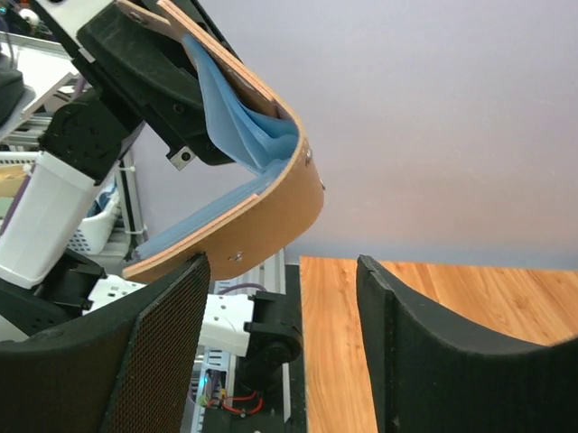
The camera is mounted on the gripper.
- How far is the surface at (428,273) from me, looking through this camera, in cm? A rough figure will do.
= 79
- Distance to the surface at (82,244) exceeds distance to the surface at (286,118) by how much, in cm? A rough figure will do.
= 59
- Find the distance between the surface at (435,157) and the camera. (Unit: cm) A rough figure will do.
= 71
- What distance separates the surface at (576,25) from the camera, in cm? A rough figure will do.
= 59
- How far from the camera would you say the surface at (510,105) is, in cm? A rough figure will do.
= 66
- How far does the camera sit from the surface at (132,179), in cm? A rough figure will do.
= 70
